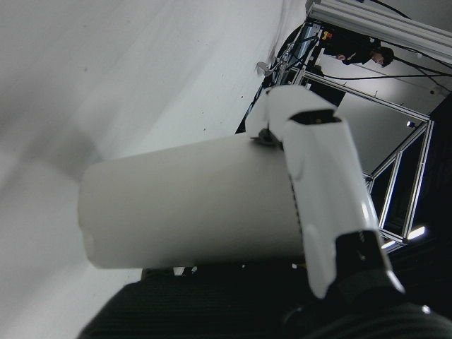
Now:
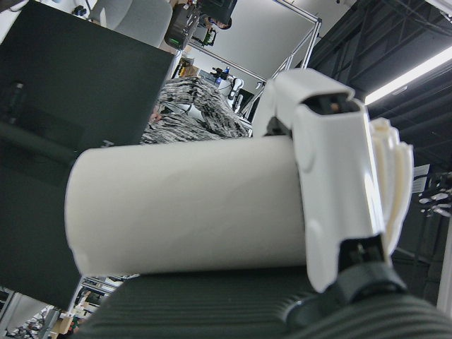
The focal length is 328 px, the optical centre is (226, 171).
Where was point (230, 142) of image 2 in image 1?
moved
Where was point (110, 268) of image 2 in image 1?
moved
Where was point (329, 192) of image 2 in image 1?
moved
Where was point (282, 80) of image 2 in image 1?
moved
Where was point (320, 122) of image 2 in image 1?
moved
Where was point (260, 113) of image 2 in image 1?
moved
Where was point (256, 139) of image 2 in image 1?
moved
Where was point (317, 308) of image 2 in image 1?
on the gripper
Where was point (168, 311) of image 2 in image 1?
on the gripper
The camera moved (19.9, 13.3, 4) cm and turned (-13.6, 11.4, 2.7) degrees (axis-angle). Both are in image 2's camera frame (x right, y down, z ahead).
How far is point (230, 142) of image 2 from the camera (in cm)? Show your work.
Match in image 1: it moved, so can't triangulate
Depth: about 12.8 cm
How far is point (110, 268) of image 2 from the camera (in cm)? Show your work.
Match in image 1: it moved, so can't triangulate
Depth: about 12.6 cm
